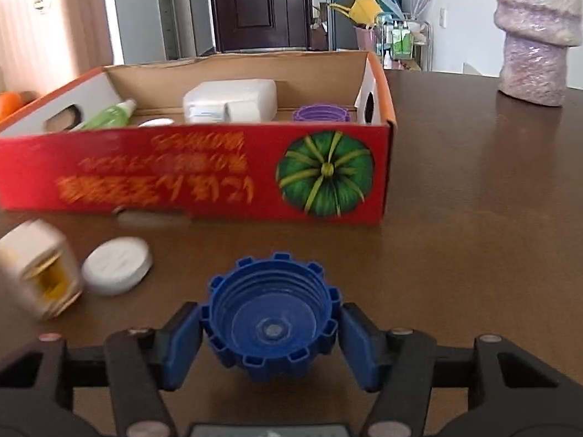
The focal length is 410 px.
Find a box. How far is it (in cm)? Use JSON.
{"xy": [187, 187], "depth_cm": 26.4}
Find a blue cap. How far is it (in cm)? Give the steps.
Location: (270, 314)
Opposite edges: (202, 322), (340, 309)
Span in pixels = sqrt((340 - 202)**2 + (322 - 309)**2) = 139 px
Actual span ~ 4.4 cm
Depth = focal length * actual span / span in pixels = 410 * 4.4 / 139 = 13.0 cm
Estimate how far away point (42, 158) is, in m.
0.27
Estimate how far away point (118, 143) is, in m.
0.25
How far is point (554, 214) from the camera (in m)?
0.26
